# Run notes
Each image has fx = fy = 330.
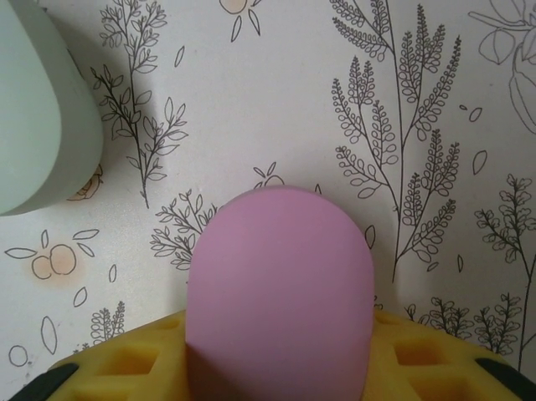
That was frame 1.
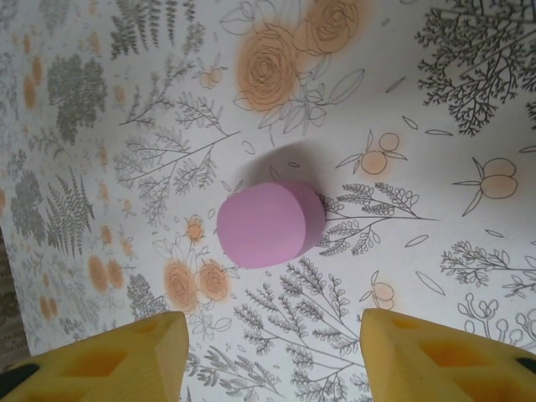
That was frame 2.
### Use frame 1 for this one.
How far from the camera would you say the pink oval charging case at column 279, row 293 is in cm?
~6.7 cm

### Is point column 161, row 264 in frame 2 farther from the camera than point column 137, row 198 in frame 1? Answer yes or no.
Yes

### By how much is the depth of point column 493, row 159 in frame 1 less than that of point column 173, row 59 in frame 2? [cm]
12.9 cm

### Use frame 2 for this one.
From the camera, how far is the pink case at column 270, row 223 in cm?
~15.5 cm

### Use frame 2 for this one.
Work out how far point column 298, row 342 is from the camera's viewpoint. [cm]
~18.9 cm

